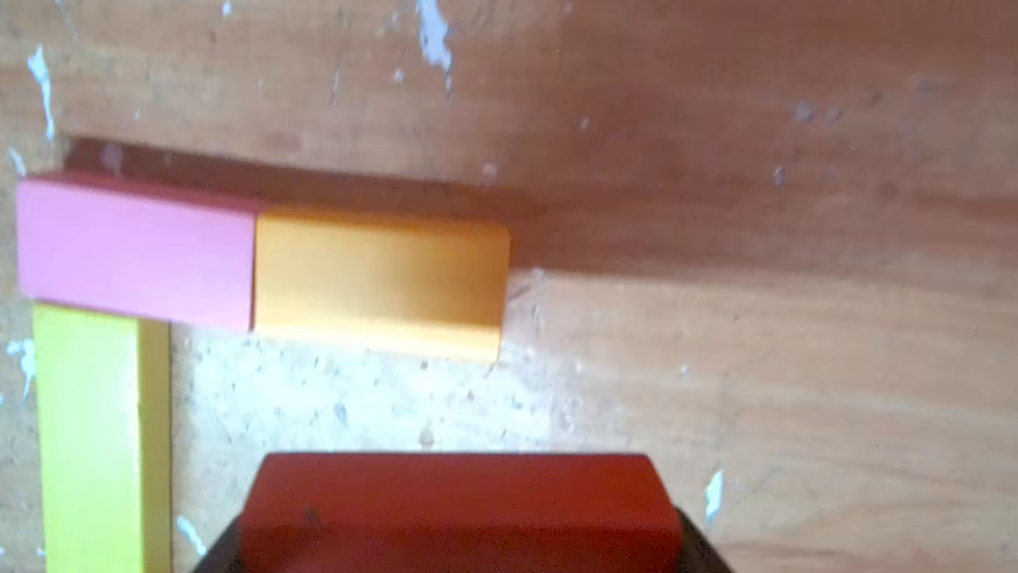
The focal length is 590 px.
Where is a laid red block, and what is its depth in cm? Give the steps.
Location: (428, 568)
Edge pixels: (244, 570), (675, 572)
Size in the image = sqrt((675 - 244)**2 + (572 - 570)**2) = 431 px
Physical size ~ 5.8 cm
Depth = focal length * physical size / size in the image = 590 * 5.8 / 431 = 7.9 cm
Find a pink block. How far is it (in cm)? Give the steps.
Location: (135, 249)
Edge pixels: (18, 230), (252, 268)
Size in the image = sqrt((252 - 18)**2 + (268 - 230)**2) = 237 px
Physical size ~ 6.1 cm
Depth = focal length * physical size / size in the image = 590 * 6.1 / 237 = 15.2 cm
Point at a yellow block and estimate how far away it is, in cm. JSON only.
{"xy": [105, 429], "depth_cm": 16.1}
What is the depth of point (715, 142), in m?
0.148
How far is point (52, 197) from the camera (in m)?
0.147
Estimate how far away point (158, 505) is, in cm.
17.2
